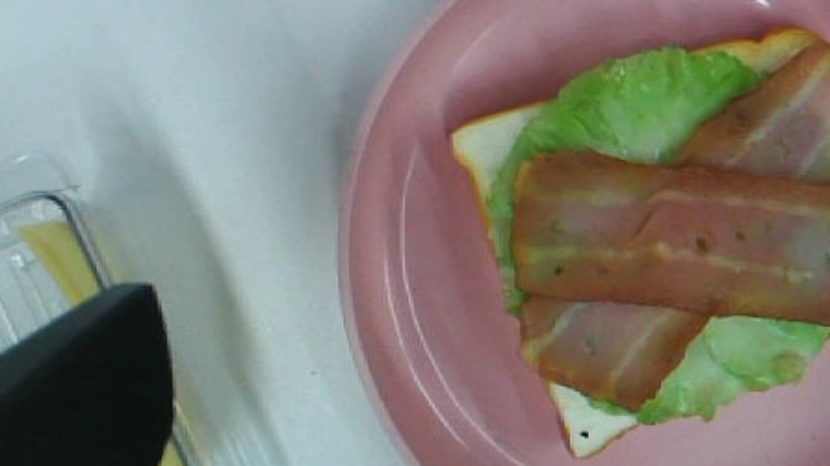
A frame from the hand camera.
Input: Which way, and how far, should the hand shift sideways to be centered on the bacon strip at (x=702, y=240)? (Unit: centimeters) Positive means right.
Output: 5.3
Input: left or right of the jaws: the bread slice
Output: left
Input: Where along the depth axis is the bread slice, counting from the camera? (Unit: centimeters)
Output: 28.5
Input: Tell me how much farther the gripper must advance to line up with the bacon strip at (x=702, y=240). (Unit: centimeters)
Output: 14.6
